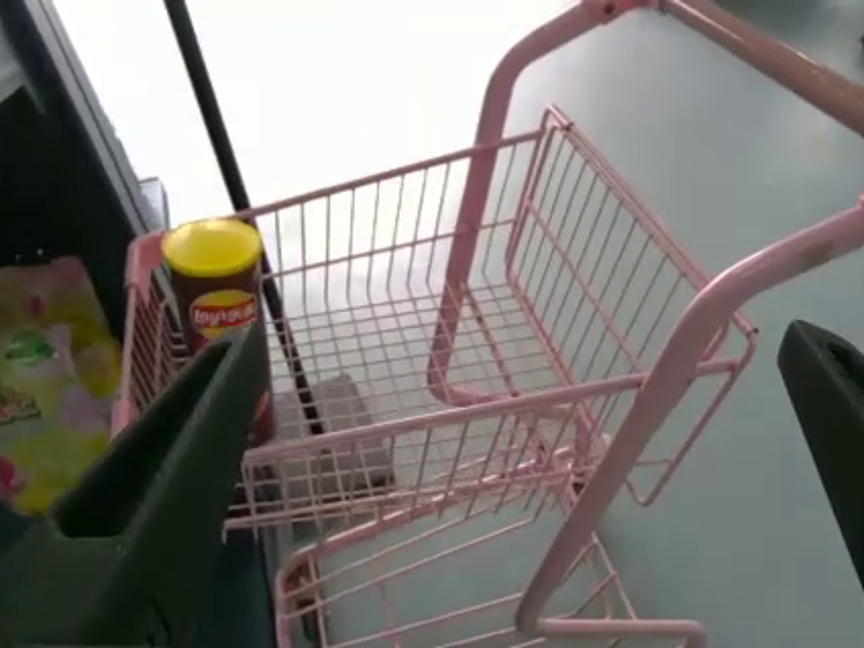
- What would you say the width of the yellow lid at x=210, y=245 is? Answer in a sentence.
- The yellow lid at x=210, y=245 is roughly 7.0 cm across.
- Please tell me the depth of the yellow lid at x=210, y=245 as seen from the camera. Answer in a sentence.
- From where the picture was taken, the yellow lid at x=210, y=245 is about 48.9 cm away.
